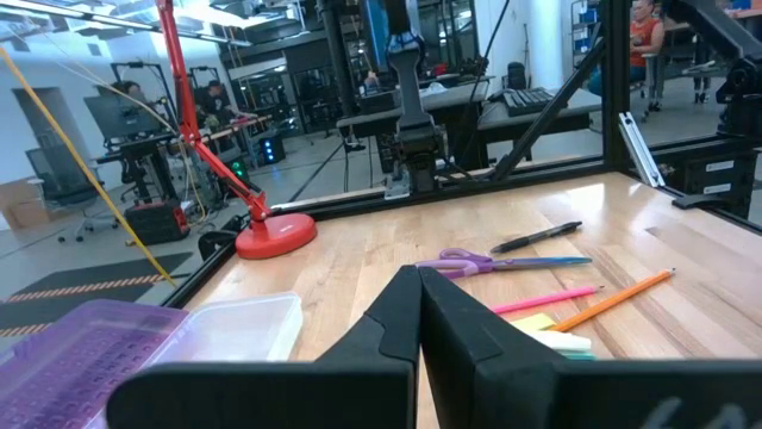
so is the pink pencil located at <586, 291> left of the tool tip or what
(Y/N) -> N.
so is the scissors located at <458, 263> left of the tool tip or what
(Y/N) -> N.
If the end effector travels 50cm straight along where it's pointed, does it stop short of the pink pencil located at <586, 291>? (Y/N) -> N.
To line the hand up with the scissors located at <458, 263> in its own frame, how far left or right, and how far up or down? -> 8.3cm right and 16.6cm down.
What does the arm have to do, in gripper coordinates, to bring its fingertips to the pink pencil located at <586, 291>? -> 19.4cm right, 14.8cm down and 24.5cm forward.
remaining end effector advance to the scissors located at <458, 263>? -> 34.2cm.
